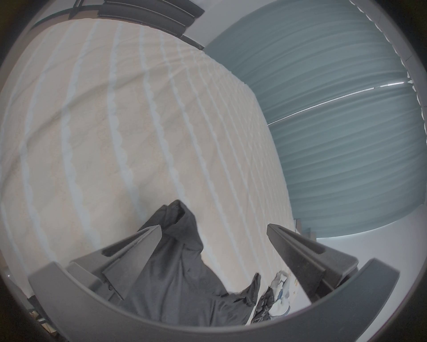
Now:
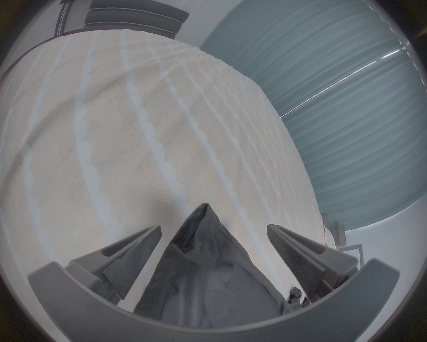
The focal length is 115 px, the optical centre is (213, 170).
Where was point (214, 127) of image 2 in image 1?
[200, 122]
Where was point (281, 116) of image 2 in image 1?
[269, 123]
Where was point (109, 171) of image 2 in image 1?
[129, 136]
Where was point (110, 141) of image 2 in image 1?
[131, 119]
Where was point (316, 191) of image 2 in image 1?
[292, 196]
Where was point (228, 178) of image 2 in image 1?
[204, 159]
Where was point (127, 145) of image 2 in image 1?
[142, 123]
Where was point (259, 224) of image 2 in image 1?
[223, 198]
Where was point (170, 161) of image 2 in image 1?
[167, 139]
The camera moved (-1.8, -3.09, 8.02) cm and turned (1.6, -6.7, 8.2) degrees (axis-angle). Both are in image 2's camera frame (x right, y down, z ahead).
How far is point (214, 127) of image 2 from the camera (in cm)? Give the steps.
Match in image 1: (200, 122)
Lens distortion: small
Without the rotation = (200, 122) rotated by (-1.6, 6.7, -8.2) degrees = (207, 127)
Parallax in x = 207 - 214 = -7 px, too small to triangulate
Depth ≈ 20.8 cm
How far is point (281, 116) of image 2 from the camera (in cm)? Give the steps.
Match in image 1: (269, 123)
Lens distortion: too large to triangulate
Depth ≈ 107.6 cm
